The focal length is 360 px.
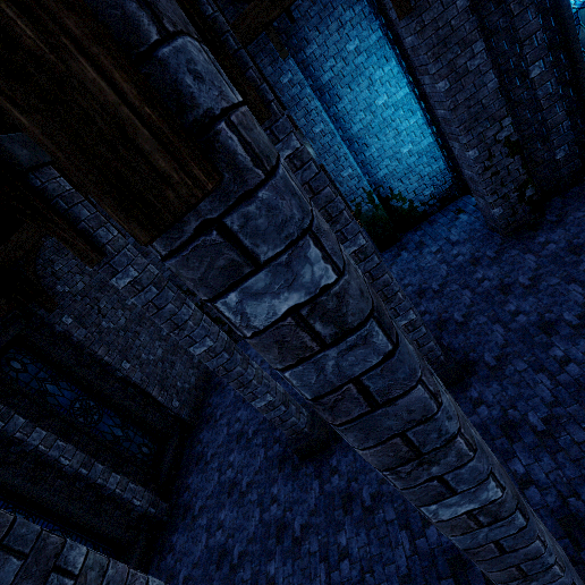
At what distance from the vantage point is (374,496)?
5.96m

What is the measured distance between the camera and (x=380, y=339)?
1.38 metres

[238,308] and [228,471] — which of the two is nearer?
[238,308]

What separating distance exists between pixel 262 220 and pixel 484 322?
24.3 ft

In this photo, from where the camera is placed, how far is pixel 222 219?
115 cm

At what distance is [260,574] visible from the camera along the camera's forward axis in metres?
6.22

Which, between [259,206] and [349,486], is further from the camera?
[349,486]

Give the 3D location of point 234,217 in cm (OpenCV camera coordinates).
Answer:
(-18, -23, 114)

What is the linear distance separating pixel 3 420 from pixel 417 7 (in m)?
11.1

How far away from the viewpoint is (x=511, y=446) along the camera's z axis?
5165 mm

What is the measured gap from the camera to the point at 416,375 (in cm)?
150

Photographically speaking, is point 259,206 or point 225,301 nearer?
point 259,206

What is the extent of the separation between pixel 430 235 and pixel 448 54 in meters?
5.18

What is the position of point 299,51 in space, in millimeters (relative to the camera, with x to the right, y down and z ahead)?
(223, -6386, 10096)

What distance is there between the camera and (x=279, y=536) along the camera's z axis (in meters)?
6.55

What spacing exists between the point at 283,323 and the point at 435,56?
26.0ft

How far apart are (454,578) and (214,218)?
5.63 m

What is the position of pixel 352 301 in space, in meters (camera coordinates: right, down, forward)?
(0.22, 0.03, 1.31)

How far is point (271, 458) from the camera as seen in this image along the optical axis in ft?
27.1

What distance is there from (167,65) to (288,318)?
811 mm

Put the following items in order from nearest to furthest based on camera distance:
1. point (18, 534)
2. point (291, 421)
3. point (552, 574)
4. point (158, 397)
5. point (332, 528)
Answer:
1. point (552, 574)
2. point (18, 534)
3. point (332, 528)
4. point (291, 421)
5. point (158, 397)

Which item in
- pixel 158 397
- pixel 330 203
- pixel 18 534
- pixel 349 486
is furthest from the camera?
pixel 158 397

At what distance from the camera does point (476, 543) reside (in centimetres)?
206
